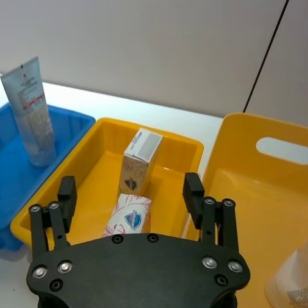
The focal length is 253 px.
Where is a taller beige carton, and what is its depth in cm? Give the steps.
Location: (134, 160)
Opposite edges: (123, 156), (148, 166)
Size in the image = √((148 − 123)² + (166 − 156)²) = 27 px
True size ≈ 3.4 cm
Depth = focal length × true size / size in the image = 253 × 3.4 / 27 = 31.9 cm
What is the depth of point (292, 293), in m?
0.254
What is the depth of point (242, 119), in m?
0.362
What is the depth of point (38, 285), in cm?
10.1
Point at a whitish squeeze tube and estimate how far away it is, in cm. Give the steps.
Location: (32, 113)
Opposite edges: (14, 117), (47, 110)
Size in the image = √((47 − 14)² + (117 − 110)²) = 34 px
True size ≈ 4.7 cm
Depth = focal length × true size / size in the image = 253 × 4.7 / 34 = 35.0 cm
